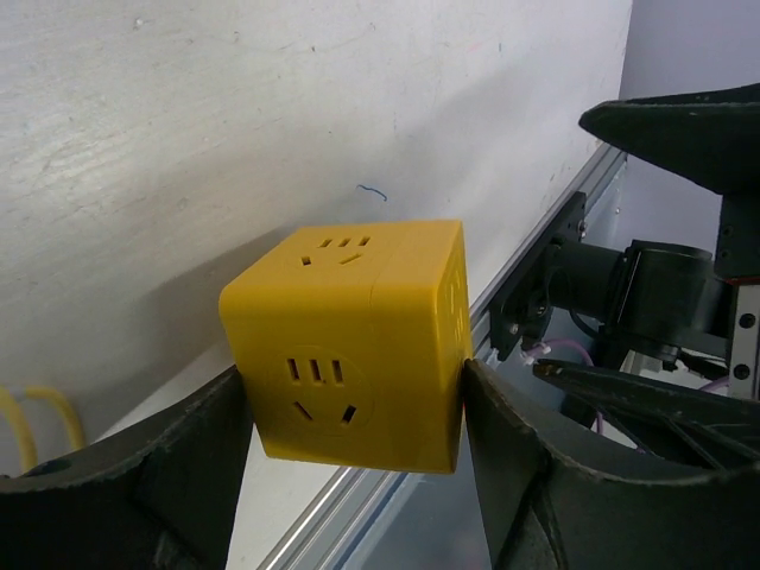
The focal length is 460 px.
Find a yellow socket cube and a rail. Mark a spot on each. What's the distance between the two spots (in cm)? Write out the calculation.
Yellow socket cube: at (350, 356), depth ≈ 11.7 cm
Rail: at (358, 505), depth ≈ 27.7 cm
Offset in the image plane ≈ 11.3 cm
Depth offset = 27.7 - 11.7 = 16.0 cm
Straight-line distance = sqrt(offset in the image plane^2 + depth offset^2) = sqrt(11.3^2 + 16.0^2) = 19.6 cm
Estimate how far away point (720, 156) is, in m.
0.166
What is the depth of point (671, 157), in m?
0.173
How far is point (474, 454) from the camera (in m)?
0.128
